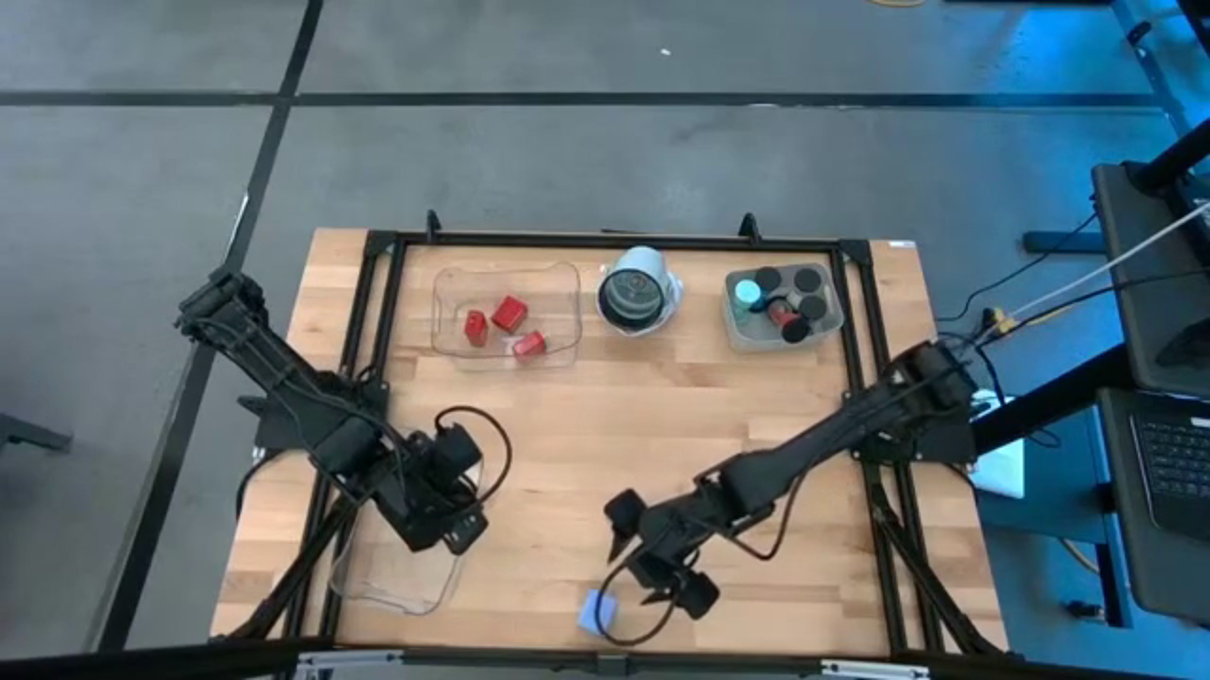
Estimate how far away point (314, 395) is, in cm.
63.5
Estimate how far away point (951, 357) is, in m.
0.676
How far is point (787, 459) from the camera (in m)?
0.700
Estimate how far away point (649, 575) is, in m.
0.737
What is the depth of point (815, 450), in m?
0.685
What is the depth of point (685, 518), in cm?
68.3
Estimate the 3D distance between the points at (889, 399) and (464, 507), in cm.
50.3
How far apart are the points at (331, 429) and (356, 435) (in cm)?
2.6
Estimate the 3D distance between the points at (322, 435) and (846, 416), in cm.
56.2
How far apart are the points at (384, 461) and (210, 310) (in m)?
0.279
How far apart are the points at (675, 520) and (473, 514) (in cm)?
24.0
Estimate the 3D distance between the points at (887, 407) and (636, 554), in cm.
34.4
